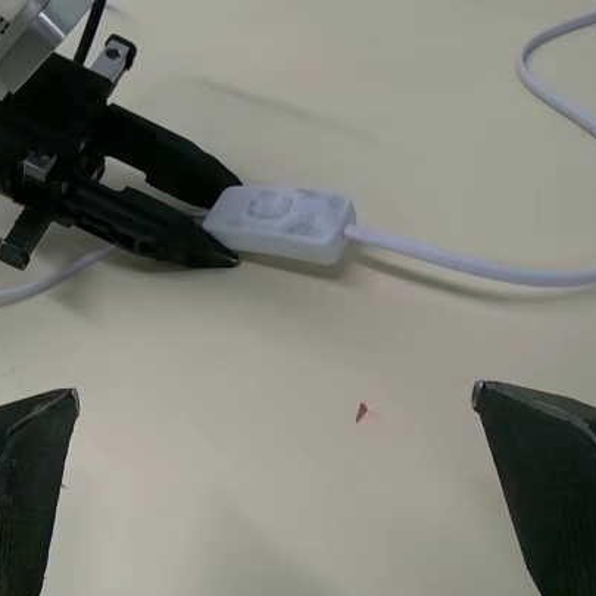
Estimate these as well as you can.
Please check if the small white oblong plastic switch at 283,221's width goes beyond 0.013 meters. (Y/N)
Y
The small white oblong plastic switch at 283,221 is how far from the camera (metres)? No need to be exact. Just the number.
0.22
